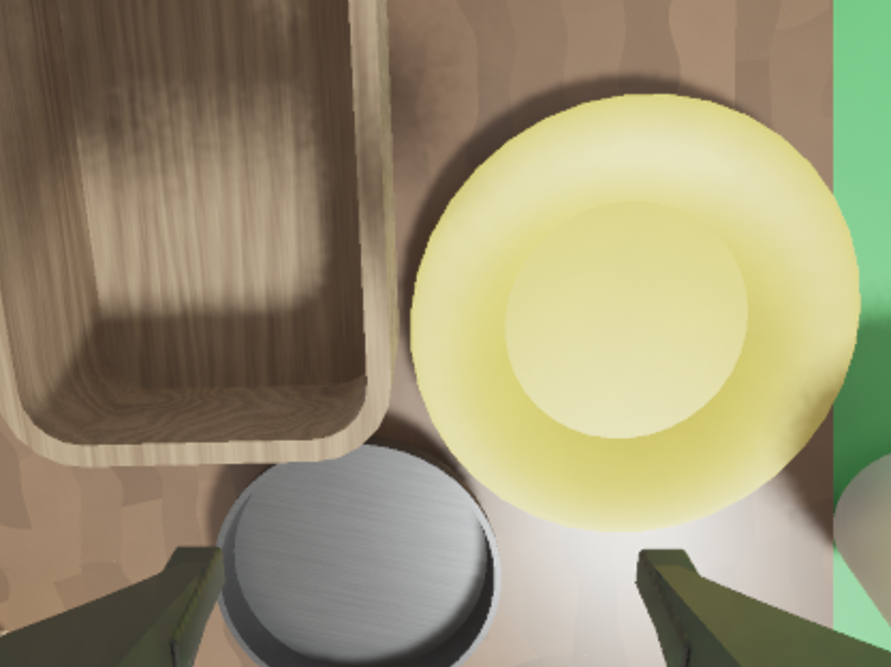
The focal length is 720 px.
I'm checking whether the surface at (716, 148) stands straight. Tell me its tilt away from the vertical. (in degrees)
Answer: About 78 degrees
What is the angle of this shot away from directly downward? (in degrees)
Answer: About 12 degrees
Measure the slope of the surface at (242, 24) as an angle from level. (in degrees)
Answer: About 0 degrees
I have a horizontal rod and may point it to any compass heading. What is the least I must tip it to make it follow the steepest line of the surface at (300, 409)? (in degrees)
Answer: About 90 degrees
